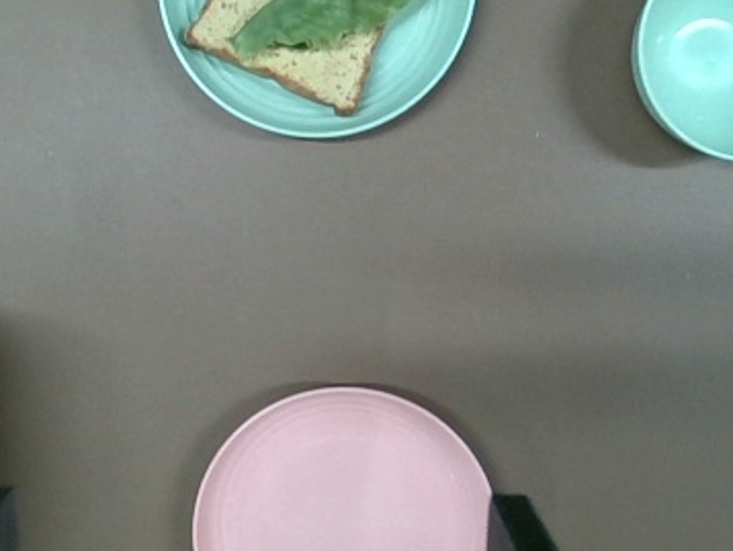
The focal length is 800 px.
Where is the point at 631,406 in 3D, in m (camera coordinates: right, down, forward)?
(0.175, 0.087, 0.547)

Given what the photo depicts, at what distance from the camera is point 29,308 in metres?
0.52

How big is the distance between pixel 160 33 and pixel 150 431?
266 mm

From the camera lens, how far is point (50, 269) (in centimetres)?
51.8

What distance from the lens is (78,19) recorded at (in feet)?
1.64

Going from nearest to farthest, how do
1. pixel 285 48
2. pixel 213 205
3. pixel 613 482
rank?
pixel 285 48, pixel 213 205, pixel 613 482

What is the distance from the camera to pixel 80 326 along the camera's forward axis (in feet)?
1.72

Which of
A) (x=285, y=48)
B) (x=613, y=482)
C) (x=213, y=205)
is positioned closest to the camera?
(x=285, y=48)

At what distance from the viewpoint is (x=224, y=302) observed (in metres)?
0.53

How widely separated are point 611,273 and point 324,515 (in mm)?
251

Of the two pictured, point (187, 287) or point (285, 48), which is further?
point (187, 287)

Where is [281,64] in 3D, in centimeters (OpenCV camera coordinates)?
(-5.3, -13.1, 48.5)

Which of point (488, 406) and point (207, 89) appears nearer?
point (207, 89)

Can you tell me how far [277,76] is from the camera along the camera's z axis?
1.608 feet

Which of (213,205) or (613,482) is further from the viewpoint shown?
(613,482)

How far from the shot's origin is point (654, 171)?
530 millimetres

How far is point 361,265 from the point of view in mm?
528

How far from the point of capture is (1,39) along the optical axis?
1.639ft

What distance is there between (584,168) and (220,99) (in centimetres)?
24.1

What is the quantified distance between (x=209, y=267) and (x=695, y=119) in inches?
12.74

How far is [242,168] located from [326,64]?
3.48 inches

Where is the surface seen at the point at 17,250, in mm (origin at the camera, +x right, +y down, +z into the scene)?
(-235, -16, 516)

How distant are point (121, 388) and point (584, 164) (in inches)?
13.45
